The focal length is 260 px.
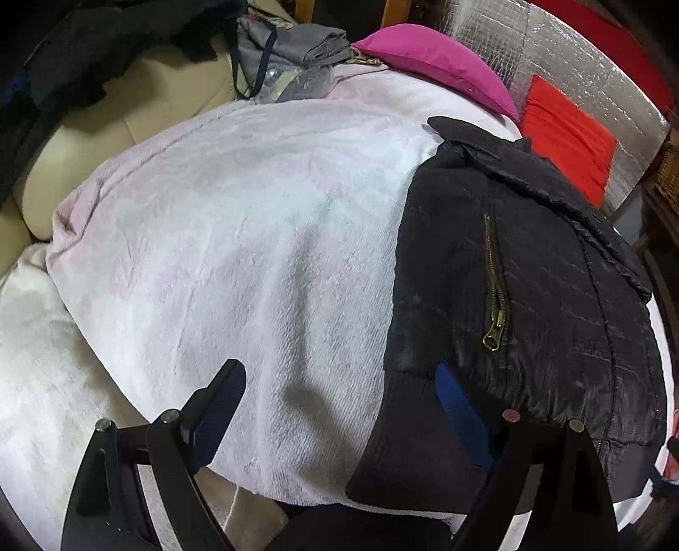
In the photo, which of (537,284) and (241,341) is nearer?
(241,341)

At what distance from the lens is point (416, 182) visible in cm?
20.7

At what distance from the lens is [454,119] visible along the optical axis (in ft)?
1.124

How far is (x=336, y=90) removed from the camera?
468mm

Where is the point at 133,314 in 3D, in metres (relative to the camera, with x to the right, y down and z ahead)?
(-0.144, 0.016, 0.140)

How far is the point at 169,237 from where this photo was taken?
0.578ft

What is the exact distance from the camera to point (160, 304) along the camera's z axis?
146 mm

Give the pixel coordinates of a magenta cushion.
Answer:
(433, 59)

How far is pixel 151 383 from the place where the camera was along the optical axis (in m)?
0.121

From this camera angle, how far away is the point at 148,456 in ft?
0.168

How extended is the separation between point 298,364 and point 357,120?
363 mm

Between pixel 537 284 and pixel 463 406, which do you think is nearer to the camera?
pixel 463 406

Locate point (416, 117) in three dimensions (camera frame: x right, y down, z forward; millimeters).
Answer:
(165, -370, 443)

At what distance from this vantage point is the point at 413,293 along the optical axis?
5.65 inches

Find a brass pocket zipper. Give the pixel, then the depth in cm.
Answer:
(495, 288), 16.1 cm

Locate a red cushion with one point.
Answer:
(565, 136)

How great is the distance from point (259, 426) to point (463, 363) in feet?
0.362

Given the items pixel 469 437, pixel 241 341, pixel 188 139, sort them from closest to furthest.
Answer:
pixel 469 437
pixel 241 341
pixel 188 139

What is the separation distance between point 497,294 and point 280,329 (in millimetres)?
145

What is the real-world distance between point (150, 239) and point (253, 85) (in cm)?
40.1
